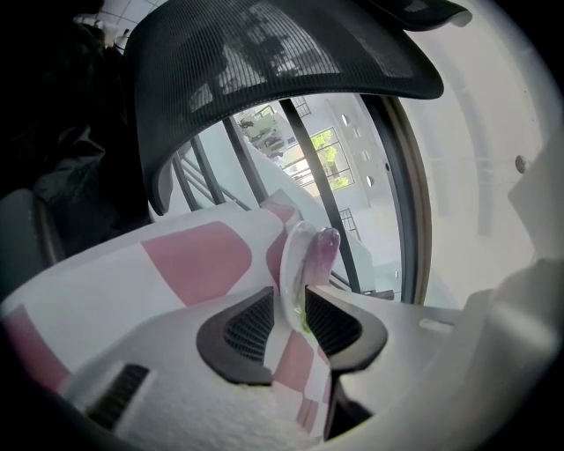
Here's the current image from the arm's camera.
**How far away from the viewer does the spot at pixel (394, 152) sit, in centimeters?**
23.4

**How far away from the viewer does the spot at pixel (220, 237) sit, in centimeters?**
10.2

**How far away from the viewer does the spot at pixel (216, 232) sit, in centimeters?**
10.1

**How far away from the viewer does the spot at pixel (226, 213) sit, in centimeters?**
12.2

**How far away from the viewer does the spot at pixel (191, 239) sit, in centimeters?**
8.4

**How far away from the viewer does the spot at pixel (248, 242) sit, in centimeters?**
12.0

